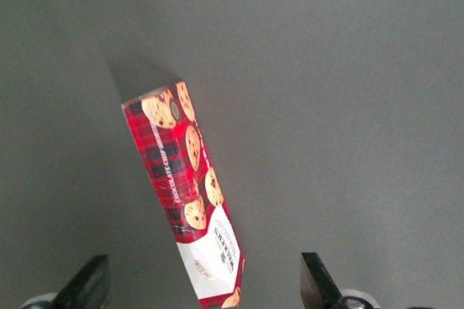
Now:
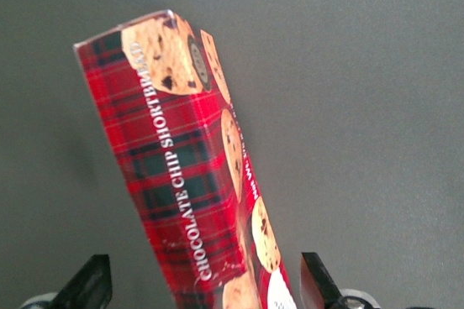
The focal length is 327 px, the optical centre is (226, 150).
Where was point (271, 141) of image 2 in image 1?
[216, 139]
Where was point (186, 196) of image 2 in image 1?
[168, 169]
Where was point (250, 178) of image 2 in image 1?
[205, 157]
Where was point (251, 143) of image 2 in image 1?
[205, 140]
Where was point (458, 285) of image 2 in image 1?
[315, 214]
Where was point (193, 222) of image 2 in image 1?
[171, 180]
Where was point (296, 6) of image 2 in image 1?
[227, 70]
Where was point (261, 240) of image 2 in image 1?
[208, 190]
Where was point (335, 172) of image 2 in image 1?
[250, 155]
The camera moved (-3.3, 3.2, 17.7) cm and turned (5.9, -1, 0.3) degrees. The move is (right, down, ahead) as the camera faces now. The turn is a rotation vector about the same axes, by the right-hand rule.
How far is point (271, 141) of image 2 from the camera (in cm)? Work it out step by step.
Match in image 1: (216, 139)
Lens distortion: small
Without the rotation = (216, 139) rotated by (-5.9, 1, -0.3) degrees = (222, 173)
Shift in x = 222 - 271 = -49 px
Pixels from centre = 222 - 226 = -4 px
Depth = (focal length × move right - pixels from centre × move ahead) / shift = (327 × (-3.3) - (-4) × 17.7) / (-49) = (-1079.1 - (-70.8)) / (-49) = -1008.3 / (-49) = 20.6 cm
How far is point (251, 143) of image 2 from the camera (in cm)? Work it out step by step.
Match in image 1: (205, 140)
Lens distortion: small
Without the rotation = (205, 140) rotated by (-5.9, 1, -0.3) degrees = (211, 174)
Shift in x = 211 - 251 = -40 px
Pixels from centre = 211 - 226 = -15 px
Depth = (focal length × move right - pixels from centre × move ahead) / shift = (327 × (-3.3) - (-15) × 17.7) / (-40) = (-1079.1 - (-265.5)) / (-40) = -813.6 / (-40) = 20.3 cm
